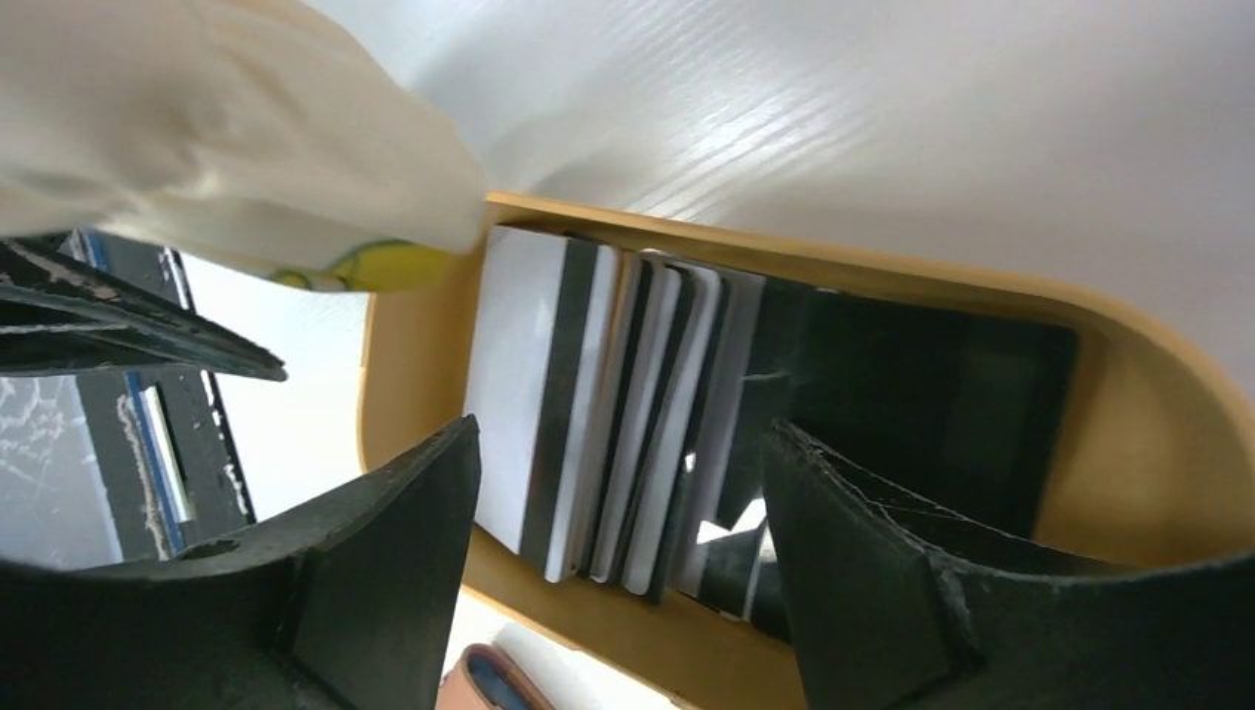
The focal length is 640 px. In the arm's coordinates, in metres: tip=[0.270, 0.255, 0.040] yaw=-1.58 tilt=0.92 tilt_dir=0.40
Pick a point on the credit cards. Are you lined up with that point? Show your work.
Credit cards: pixel (623, 400)
Where the gripper would land if it went straight down: (638, 421)
Gap right in the picture ≈ -0.004 m
Gap up in the picture ≈ 0.005 m
Picture right, in the arm's axes = (cos(yaw), sin(yaw)) = (cos(-1.58), sin(-1.58)) = (-0.009, -1.000)
Picture up, in the arm's axes = (-sin(yaw), cos(yaw)) = (1.000, -0.009)
Move = gap right × picture right + gap up × picture up = -0.004 × (-0.009, -1.000) + 0.005 × (1.000, -0.009) = (0.005, 0.004) m
Target = tip + move = (0.270, 0.255) + (0.005, 0.004) = (0.275, 0.259) m
Length of the move = √(0.005² + 0.004²) = 0.006 m
Lined up (within 0.02 m)? 0.006 < 0.02, so yes
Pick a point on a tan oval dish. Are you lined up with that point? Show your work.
Tan oval dish: pixel (887, 275)
Where the gripper would land if it went straight down: (638, 421)
Gap right in the picture ≈ 0.058 m
Gap up in the picture ≈ 0.035 m
Picture right, in the arm's axes = (cos(yaw), sin(yaw)) = (cos(-1.58), sin(-1.58)) = (-0.009, -1.000)
Picture up, in the arm's axes = (-sin(yaw), cos(yaw)) = (1.000, -0.009)
Move = gap right × picture right + gap up × picture up = 0.058 × (-0.009, -1.000) + 0.035 × (1.000, -0.009) = (0.034, -0.058) m
Target = tip + move = (0.270, 0.255) + (0.034, -0.058) = (0.304, 0.197) m
Length of the move = √(0.034² + (-0.058)²) = 0.067 m
Lined up (within 0.02 m)? 0.067 ≥ 0.02, so no
